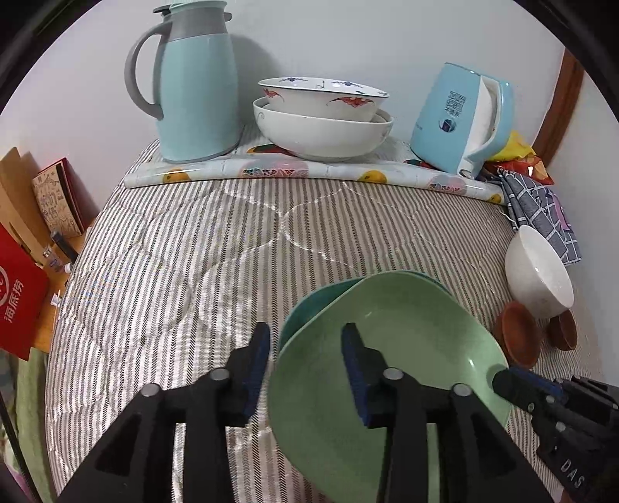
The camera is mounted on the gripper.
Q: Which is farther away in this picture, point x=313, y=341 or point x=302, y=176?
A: Point x=302, y=176 is the farther one.
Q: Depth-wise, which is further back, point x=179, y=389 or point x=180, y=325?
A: My answer is point x=180, y=325.
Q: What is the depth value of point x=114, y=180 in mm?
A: 387 millimeters from the camera.
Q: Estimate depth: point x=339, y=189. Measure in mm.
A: 273 millimeters, roughly.
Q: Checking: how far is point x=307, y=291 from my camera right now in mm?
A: Somewhere near 192 millimeters.
